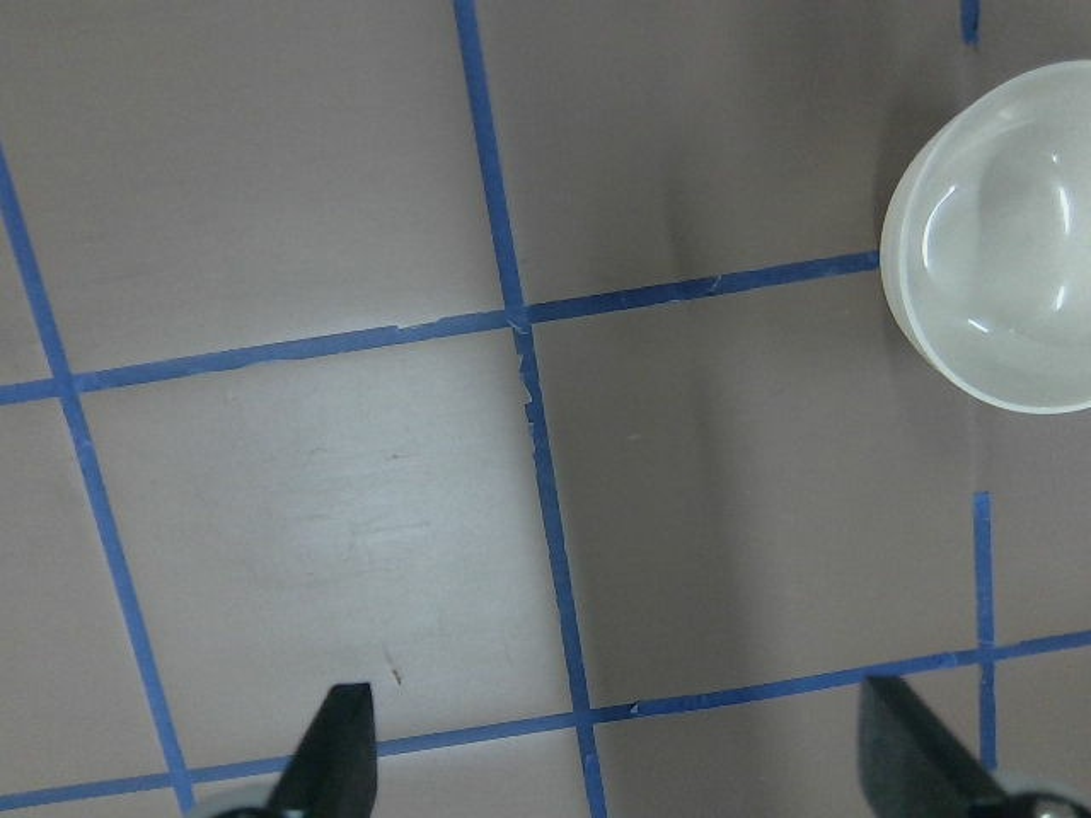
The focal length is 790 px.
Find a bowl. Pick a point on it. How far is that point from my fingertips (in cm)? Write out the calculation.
Where the fingertips would meet: at (611, 695), depth: about 16.0 cm
Bowl: at (986, 225), depth: about 41.0 cm
Forward = object depth - fingertip depth = 41.0 - 16.0 = 25.0 cm
Right of the fingertips: about 21.4 cm
Down from the fingertips: about -15.4 cm
Straight-line distance = sqrt(forward^2 + right^2 + down^2) = sqrt(25.0^2 + 21.4^2 + (-15.4)^2) = 36.3 cm
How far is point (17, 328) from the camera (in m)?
0.403
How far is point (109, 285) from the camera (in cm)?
40.0
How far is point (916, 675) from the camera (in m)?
0.468
